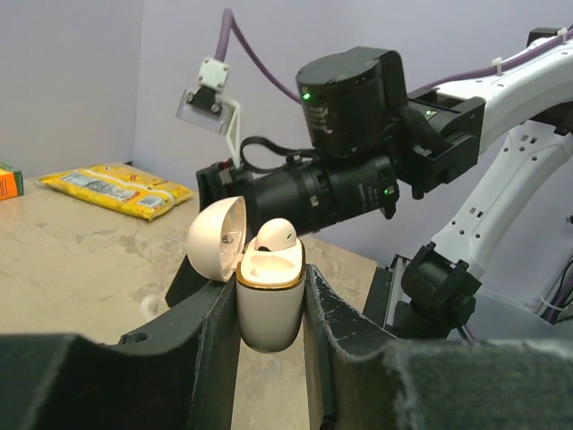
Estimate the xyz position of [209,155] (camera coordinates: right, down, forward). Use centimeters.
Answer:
(-20.3, -15.4, 86.1)

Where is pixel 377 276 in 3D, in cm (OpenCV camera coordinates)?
(16.7, 11.5, 68.5)

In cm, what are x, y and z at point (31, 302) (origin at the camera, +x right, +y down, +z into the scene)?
(-31.1, 10.1, 41.1)

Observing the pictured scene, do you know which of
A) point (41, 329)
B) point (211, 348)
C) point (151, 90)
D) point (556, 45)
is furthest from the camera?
point (151, 90)

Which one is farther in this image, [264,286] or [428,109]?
[428,109]

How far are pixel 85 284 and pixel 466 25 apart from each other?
738 mm

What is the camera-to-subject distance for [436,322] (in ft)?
1.482

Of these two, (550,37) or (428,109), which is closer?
(428,109)

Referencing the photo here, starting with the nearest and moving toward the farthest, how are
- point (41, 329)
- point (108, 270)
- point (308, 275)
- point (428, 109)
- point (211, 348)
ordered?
point (211, 348)
point (308, 275)
point (428, 109)
point (41, 329)
point (108, 270)

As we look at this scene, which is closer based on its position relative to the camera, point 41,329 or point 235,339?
point 235,339

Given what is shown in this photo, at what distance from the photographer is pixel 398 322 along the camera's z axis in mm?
517

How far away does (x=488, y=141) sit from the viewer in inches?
12.38

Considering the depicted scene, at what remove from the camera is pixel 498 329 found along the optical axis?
603 millimetres

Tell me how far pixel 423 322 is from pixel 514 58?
323mm

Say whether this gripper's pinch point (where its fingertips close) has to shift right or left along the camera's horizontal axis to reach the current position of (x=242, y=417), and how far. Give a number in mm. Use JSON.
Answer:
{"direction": "left", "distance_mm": 42}

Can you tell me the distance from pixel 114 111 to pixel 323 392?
36.89 inches

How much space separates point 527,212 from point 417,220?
200 mm

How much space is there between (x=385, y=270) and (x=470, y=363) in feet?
2.353

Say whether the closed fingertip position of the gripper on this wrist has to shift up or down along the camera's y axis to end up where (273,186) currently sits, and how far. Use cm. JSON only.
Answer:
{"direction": "up", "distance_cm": 4.7}

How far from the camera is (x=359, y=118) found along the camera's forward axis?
226mm

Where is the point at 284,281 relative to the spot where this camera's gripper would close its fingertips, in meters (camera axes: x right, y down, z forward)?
(0.006, -0.004, -0.038)

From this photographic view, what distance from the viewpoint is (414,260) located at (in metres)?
0.460

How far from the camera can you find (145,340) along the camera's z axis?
0.072 metres

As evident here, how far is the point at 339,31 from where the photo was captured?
68.4 cm

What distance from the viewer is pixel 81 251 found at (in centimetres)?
52.3

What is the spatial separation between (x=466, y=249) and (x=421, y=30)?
0.438m

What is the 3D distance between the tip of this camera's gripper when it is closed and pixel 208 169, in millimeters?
132
